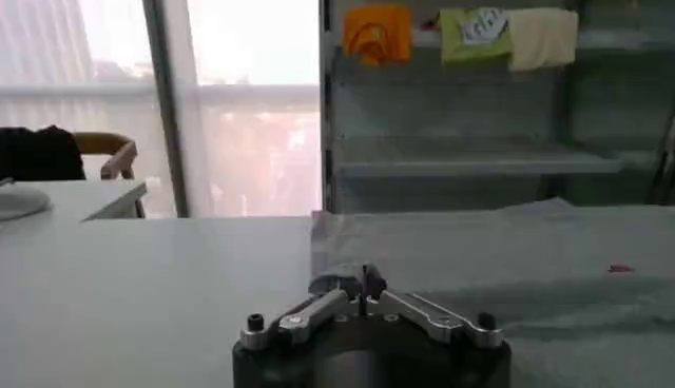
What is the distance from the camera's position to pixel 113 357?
0.801 ft

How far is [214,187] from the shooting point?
1667 mm

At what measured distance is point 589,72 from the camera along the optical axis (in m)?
1.222

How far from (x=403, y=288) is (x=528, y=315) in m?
0.105

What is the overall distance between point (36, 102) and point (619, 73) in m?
2.306

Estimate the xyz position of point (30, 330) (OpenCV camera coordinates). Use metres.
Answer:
(-0.242, 0.103, 0.271)

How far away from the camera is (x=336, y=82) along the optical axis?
4.307ft

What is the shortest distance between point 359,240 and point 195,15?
4.725ft

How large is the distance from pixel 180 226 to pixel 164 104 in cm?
129.0

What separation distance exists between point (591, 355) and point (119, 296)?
384 millimetres

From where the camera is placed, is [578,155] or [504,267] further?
[578,155]

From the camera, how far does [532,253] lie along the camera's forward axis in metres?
0.387

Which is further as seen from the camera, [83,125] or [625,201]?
[83,125]

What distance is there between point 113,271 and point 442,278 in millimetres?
332

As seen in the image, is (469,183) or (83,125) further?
(83,125)

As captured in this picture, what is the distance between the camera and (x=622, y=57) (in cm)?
108.3

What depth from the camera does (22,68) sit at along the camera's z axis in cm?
151.1

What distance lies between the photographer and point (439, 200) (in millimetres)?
1445

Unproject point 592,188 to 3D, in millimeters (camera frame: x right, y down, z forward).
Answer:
(901, -36, 1225)

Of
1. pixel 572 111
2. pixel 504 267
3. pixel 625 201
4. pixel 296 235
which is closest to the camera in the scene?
pixel 504 267

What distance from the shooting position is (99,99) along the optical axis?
1.558m

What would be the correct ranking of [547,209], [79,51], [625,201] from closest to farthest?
[547,209]
[625,201]
[79,51]

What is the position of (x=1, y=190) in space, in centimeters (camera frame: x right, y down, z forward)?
(-50.0, -1.2, 51.4)
